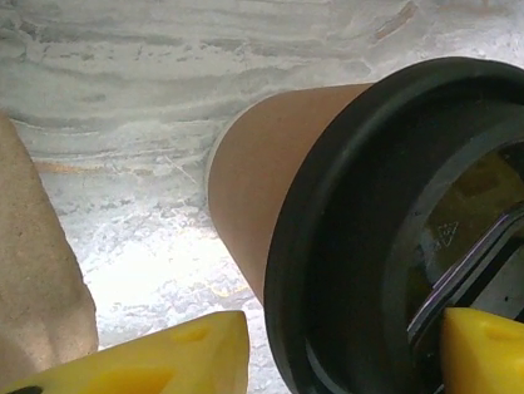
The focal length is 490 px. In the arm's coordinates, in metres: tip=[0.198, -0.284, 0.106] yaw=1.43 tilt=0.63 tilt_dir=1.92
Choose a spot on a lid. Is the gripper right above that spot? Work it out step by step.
Lid: pixel (429, 251)
Spot straight below the gripper: (341, 336)
Gap right in the picture ≈ 0.013 m
Gap up in the picture ≈ 0.018 m
Picture right, in the arm's axes = (cos(yaw), sin(yaw)) = (cos(1.43), sin(1.43)) = (0.140, 0.990)
Picture up, in the arm's axes = (-sin(yaw), cos(yaw)) = (-0.990, 0.140)
Move = gap right × picture right + gap up × picture up = 0.013 × (0.140, 0.990) + 0.018 × (-0.990, 0.140) = (-0.016, 0.015) m
Goal = tip + move = (0.198, -0.284) + (-0.016, 0.015) = (0.182, -0.269) m
Length of the move = √((-0.016)² + 0.015²) = 0.022 m
Lined up (within 0.02 m)? 0.022 ≥ 0.02, so no
